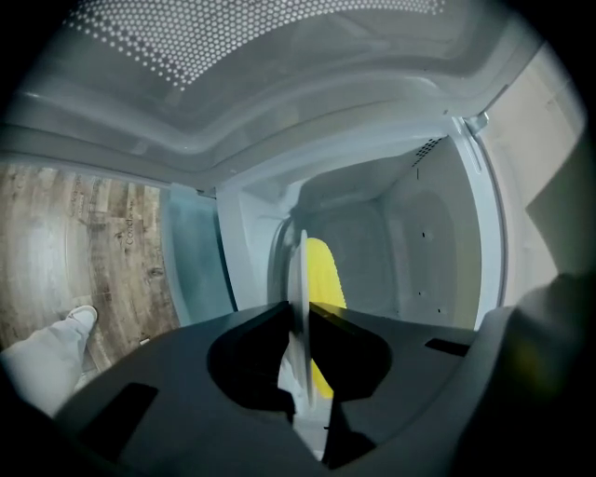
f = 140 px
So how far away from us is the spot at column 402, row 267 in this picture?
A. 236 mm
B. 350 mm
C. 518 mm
A
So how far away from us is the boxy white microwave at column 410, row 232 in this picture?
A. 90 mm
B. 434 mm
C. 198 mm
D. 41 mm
C
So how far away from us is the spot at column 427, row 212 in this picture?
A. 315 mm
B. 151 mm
B
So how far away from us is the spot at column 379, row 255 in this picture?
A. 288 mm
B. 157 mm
A
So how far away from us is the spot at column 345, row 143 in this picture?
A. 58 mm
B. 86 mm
B
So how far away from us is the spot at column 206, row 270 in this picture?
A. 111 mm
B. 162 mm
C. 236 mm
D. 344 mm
A
